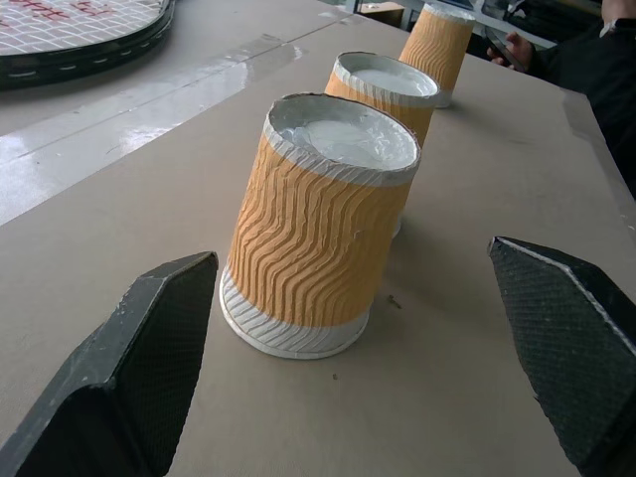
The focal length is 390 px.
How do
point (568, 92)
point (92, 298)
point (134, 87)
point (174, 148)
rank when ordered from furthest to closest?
point (568, 92)
point (134, 87)
point (174, 148)
point (92, 298)

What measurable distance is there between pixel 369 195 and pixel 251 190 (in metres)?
0.04

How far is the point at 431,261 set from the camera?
0.705 feet

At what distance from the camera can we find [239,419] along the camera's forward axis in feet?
0.42

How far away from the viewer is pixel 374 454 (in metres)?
0.13

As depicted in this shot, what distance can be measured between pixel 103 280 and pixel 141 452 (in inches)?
4.41

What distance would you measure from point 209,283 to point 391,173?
66mm

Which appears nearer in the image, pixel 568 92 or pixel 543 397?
pixel 543 397

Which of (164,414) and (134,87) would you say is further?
(134,87)

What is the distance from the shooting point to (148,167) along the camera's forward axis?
221 mm

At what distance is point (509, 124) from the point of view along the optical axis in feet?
1.36

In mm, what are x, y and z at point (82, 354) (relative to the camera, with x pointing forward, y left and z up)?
(61, 37, -18)

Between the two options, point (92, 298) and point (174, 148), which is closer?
point (92, 298)

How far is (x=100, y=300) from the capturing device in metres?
0.15

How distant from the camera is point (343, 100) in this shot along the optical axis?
0.15m

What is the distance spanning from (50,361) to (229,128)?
0.19 m

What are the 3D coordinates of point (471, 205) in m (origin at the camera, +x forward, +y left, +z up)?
(0.274, -0.107, 0.025)

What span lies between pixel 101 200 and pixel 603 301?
0.20 meters

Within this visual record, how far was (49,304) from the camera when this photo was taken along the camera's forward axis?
0.14 metres

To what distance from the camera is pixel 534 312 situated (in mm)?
82

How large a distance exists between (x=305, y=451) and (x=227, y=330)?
2.12 inches

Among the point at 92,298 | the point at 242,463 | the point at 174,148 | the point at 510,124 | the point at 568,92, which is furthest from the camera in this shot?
the point at 568,92

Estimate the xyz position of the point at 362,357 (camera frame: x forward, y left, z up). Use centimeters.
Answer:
(15.9, -1.7, -4.7)
